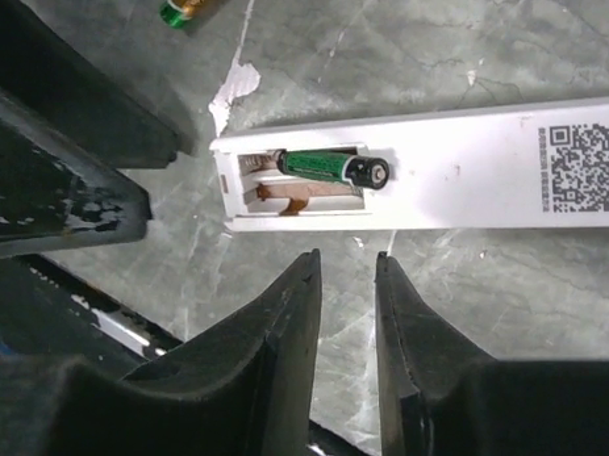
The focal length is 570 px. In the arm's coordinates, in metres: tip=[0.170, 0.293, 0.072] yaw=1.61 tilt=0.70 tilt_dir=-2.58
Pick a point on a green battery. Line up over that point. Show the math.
Green battery: at (340, 167)
Spot straight below the gripper: (398, 221)
Offset right in the picture ≈ -0.016 m
Offset up in the picture ≈ 0.018 m
Picture right, in the arm's axes = (cos(yaw), sin(yaw)) = (cos(1.61), sin(1.61)) = (-0.039, 0.999)
Picture up, in the arm's axes = (-sin(yaw), cos(yaw)) = (-0.999, -0.039)
Move = offset right × picture right + offset up × picture up = -0.016 × (-0.039, 0.999) + 0.018 × (-0.999, -0.039) = (-0.017, -0.017) m
New position = tip + move = (0.170, 0.293) + (-0.017, -0.017) = (0.153, 0.276) m
Length of the move = √((-0.017)² + (-0.017)²) = 0.024 m
Lined up before moving (within 0.02 m)? 0.024 ≥ 0.02, so no
